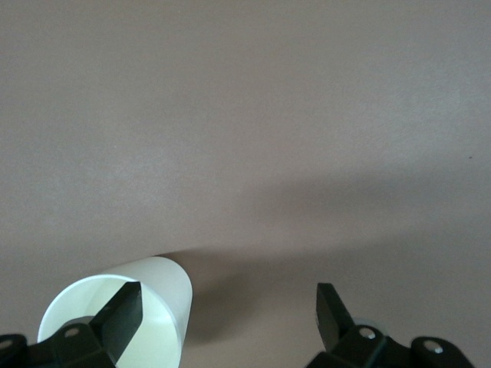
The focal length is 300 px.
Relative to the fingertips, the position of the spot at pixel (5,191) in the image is higher.
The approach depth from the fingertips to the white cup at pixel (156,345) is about 45 millimeters.
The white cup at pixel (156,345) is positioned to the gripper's left.
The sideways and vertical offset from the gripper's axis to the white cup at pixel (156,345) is 56 millimeters left and 57 millimeters down.
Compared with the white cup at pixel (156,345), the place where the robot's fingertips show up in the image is higher.
